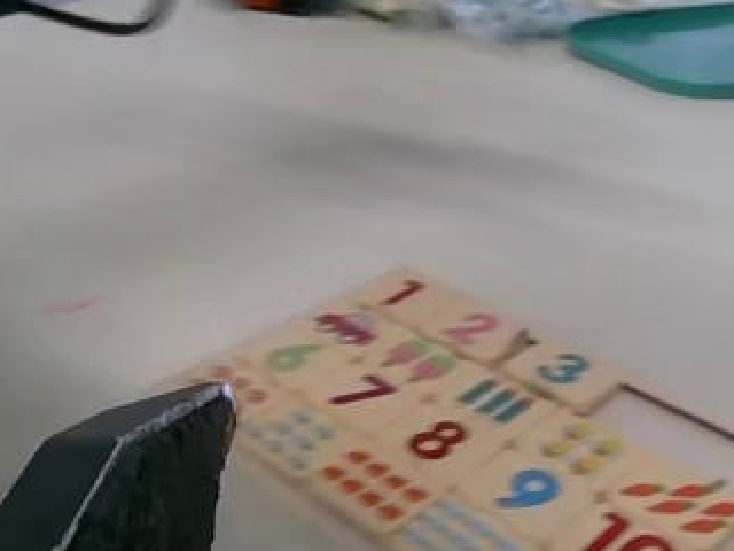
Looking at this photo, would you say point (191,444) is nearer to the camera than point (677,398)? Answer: Yep.
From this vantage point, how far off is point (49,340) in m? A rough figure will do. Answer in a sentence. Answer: That's 0.36 m.
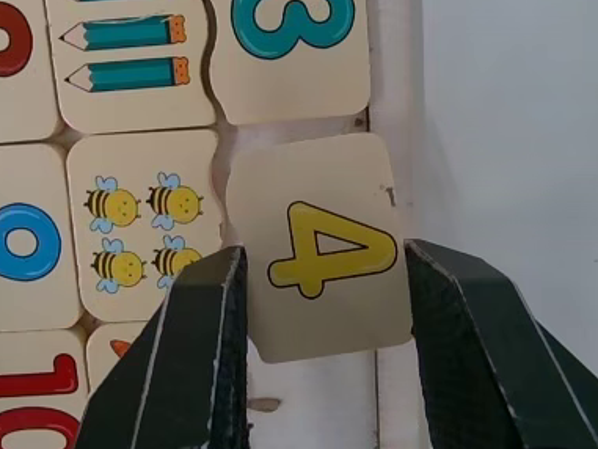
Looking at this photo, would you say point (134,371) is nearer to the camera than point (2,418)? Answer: Yep.
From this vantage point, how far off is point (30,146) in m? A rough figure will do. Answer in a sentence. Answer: That's 0.11 m.
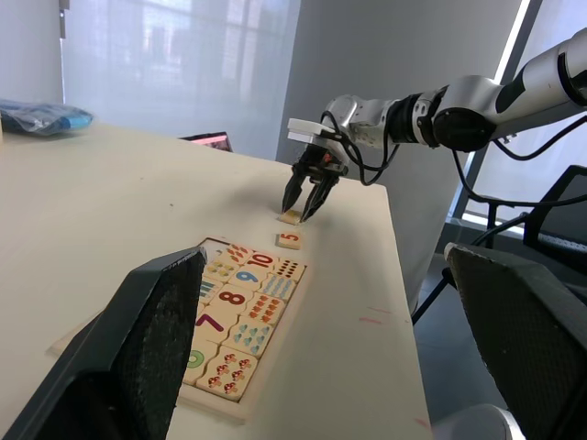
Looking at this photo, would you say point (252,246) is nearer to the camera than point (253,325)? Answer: Nope.
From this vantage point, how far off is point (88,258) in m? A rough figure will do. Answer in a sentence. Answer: That's 0.32 m.
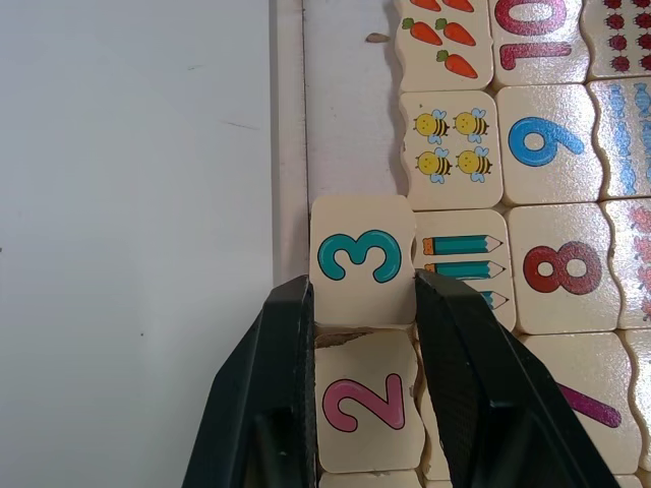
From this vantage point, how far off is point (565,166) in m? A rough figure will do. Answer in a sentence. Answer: That's 0.11 m.
